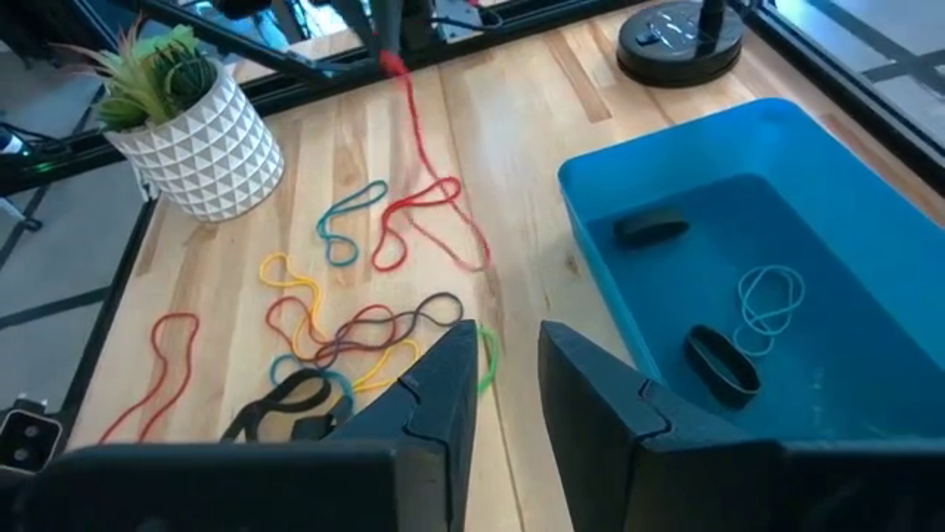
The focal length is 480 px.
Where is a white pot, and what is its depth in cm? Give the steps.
Location: (208, 155)
Edge pixels: (157, 186), (258, 114)
Size in pixels = √((258 - 157)² + (186 - 114)²) = 124 px
True size ≈ 12.5 cm
Depth = focal length × true size / size in pixels = 480 × 12.5 / 124 = 48.4 cm
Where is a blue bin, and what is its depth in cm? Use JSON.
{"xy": [783, 201], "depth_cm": 38.5}
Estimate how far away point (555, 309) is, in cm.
37.5
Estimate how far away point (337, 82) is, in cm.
63.6
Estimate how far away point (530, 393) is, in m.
0.34
